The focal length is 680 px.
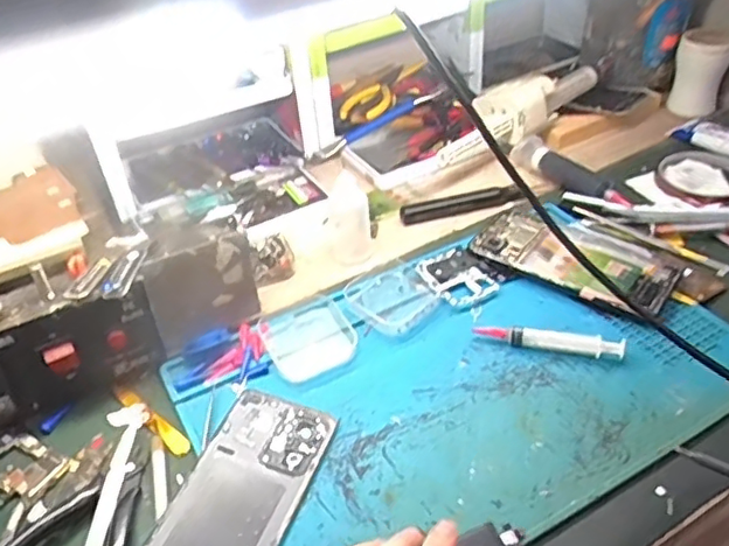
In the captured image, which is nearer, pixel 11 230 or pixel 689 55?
pixel 11 230

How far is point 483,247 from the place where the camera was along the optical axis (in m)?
0.574

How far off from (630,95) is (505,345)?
16.31 inches

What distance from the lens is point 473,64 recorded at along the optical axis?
0.780 metres

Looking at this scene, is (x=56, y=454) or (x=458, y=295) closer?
(x=56, y=454)

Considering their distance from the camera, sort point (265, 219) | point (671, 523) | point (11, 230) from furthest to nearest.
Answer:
point (265, 219) > point (11, 230) > point (671, 523)

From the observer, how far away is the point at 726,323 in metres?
0.495

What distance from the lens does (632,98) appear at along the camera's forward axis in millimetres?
758

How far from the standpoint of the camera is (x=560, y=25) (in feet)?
3.151

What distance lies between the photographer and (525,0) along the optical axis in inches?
38.40

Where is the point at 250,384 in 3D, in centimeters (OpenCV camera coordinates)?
(-8.1, 7.9, 48.1)

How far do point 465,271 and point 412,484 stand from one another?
20.2 cm

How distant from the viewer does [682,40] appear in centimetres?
72.1

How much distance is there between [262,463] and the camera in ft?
1.413

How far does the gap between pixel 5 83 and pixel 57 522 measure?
1.503 feet

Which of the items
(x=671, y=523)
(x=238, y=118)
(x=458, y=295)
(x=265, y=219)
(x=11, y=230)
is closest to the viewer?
(x=671, y=523)

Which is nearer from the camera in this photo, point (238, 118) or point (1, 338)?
point (1, 338)

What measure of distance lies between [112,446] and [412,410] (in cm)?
20.2

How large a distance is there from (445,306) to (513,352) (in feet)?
0.225

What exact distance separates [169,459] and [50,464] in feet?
0.261

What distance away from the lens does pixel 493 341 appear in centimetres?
50.0

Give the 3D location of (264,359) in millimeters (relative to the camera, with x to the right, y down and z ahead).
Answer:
(-73, 64, 497)

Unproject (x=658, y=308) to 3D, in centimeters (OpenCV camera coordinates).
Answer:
(22.0, 2.7, 50.6)
